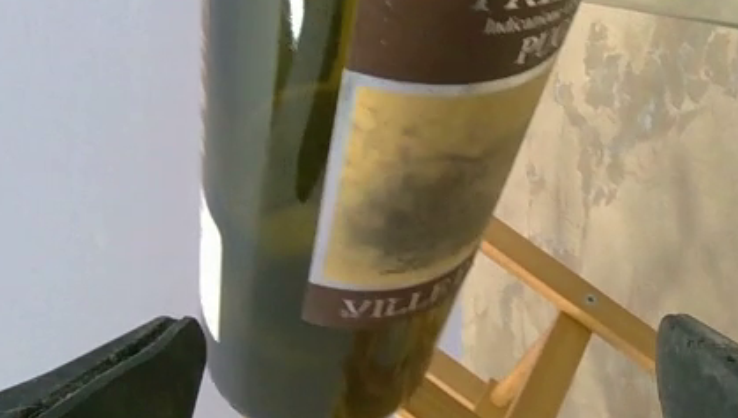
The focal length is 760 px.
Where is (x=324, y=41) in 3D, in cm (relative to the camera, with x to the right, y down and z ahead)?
(-0.7, -2.8, 12.7)

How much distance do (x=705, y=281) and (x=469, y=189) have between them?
1.015 feet

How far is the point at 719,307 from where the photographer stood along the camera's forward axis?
39.8cm

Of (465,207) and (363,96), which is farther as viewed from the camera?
(465,207)

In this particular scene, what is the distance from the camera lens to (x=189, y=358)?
0.483 feet

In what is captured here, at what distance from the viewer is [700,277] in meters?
0.413

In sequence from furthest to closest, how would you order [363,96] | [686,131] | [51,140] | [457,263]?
[51,140] > [686,131] > [457,263] > [363,96]

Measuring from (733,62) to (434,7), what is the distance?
334mm

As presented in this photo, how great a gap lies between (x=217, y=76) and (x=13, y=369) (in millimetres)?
509

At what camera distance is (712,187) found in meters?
0.404

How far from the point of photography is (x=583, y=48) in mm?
518

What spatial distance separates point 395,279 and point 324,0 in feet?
0.223

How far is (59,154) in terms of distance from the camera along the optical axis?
584 mm

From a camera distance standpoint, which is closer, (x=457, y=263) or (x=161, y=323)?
(x=161, y=323)

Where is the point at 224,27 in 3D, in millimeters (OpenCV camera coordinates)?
(-25, -33, 140)

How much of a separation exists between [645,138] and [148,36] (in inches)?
14.83

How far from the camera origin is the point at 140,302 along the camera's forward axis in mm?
609

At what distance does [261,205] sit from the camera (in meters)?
0.159

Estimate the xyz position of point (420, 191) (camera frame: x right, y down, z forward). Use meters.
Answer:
(0.010, -0.003, 0.149)

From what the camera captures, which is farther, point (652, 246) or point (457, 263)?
point (652, 246)

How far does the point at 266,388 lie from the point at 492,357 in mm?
459

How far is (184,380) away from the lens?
14.4 cm

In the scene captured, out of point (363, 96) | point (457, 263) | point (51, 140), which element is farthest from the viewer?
point (51, 140)
